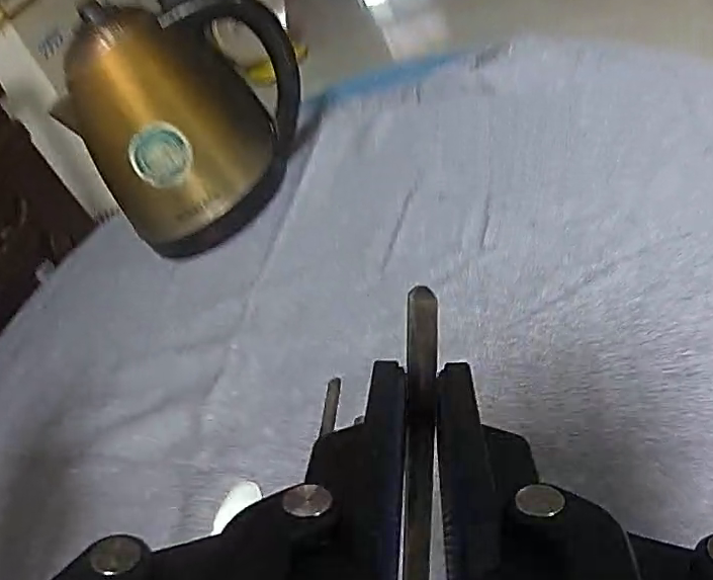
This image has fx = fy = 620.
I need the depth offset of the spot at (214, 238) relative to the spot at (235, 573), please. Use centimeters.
46
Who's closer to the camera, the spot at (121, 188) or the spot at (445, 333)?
spot at (445, 333)
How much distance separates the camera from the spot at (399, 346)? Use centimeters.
37
